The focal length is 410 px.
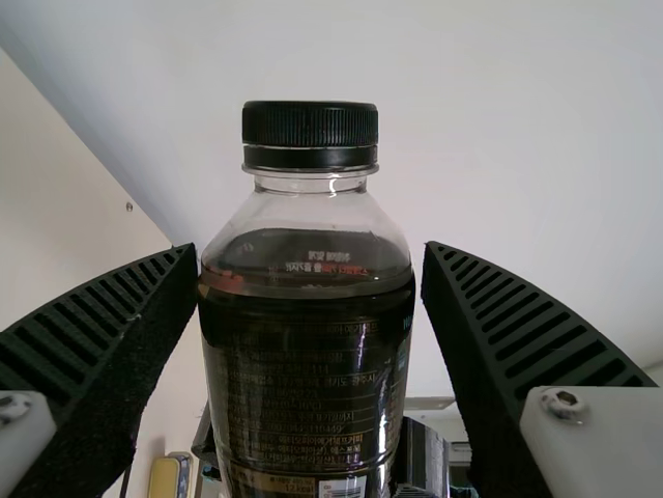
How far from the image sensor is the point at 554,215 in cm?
66.3

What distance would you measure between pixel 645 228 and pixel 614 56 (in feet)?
1.256

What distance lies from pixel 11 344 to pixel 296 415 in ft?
0.208

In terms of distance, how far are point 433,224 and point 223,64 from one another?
0.413 metres

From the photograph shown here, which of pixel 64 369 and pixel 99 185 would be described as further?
pixel 99 185

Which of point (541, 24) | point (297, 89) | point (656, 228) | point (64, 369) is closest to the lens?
point (64, 369)

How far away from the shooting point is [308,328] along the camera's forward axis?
96 millimetres

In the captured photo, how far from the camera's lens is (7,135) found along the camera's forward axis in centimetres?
42.6

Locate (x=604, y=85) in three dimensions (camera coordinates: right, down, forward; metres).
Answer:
(0.324, -0.186, 0.474)

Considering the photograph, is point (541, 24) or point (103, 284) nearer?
point (103, 284)

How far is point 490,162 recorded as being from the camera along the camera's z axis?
0.575 m

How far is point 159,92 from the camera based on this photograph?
0.515 metres

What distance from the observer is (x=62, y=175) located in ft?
1.651

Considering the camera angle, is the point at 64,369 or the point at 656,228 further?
the point at 656,228

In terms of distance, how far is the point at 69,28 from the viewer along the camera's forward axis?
444mm

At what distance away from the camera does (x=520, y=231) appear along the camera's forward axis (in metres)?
0.702

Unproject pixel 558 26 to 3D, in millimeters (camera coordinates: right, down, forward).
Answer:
(237, -225, 418)

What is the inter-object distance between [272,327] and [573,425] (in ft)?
0.206

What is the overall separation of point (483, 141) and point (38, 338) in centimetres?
55.7

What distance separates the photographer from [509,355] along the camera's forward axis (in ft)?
0.278

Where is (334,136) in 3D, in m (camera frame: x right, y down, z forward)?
(0.001, -0.027, 0.102)

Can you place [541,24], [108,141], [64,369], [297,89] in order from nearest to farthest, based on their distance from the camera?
[64,369] < [541,24] < [297,89] < [108,141]
